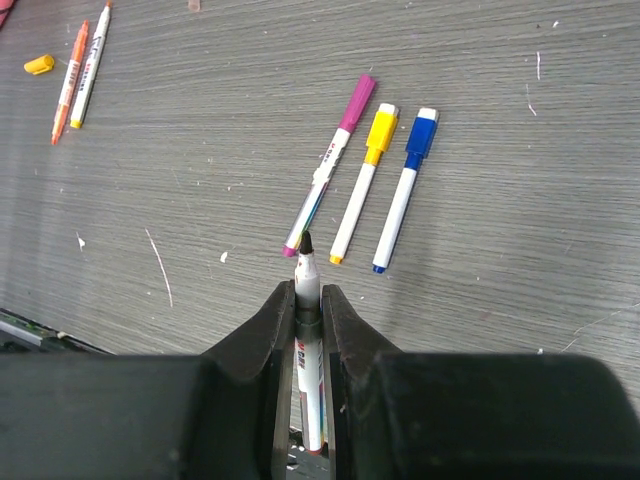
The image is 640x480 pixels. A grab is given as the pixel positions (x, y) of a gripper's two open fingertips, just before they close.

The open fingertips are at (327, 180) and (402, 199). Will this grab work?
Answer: No

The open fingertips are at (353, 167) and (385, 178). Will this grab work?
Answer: Yes

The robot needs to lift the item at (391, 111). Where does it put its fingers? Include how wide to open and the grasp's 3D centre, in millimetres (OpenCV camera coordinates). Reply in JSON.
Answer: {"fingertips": [[344, 181], [384, 195]], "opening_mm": 32, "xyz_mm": [34, -39, 273]}

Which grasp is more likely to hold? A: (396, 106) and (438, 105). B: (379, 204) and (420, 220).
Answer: B

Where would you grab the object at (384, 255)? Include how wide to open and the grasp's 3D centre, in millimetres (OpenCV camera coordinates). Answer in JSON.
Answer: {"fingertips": [[387, 184], [428, 186]], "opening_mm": 28, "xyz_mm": [61, -39, 260]}

